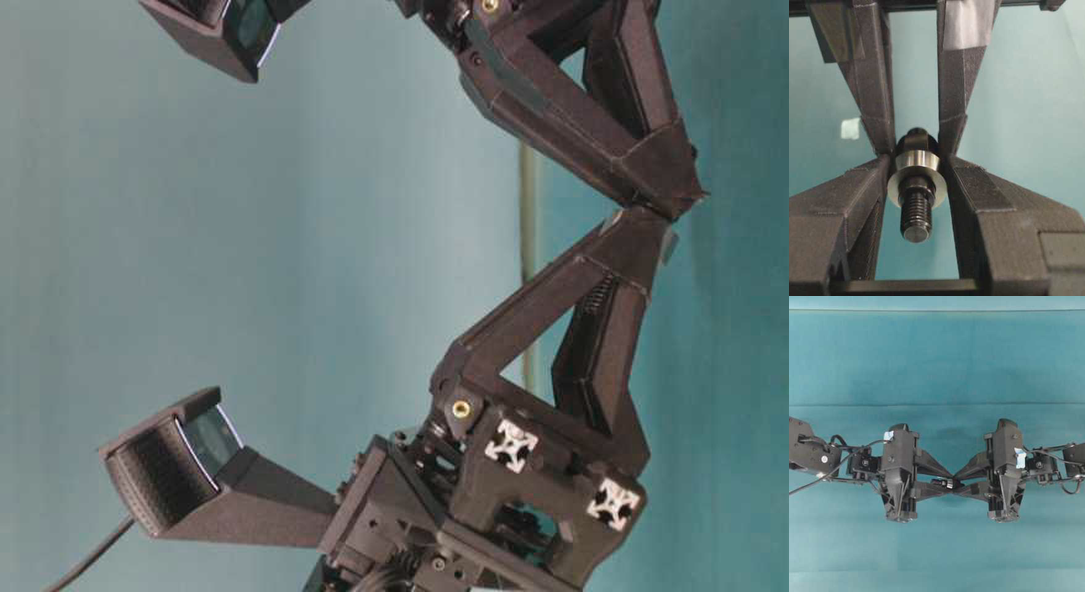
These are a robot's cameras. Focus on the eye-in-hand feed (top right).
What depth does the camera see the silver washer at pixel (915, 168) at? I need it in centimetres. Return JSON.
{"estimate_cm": 14.4}

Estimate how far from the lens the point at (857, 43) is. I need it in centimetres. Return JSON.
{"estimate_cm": 11.4}

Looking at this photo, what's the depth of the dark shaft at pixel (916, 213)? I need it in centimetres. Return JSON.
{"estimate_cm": 12.6}

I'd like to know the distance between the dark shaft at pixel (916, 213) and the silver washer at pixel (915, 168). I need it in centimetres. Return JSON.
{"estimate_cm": 2.2}

